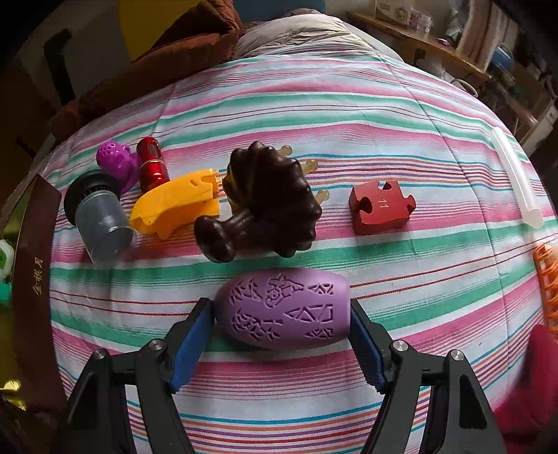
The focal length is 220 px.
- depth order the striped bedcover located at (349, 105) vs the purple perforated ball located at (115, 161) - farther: The striped bedcover
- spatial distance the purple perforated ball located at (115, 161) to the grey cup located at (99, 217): 2.9 inches
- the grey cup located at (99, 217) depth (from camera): 4.3 inches
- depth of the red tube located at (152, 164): 5.7 inches
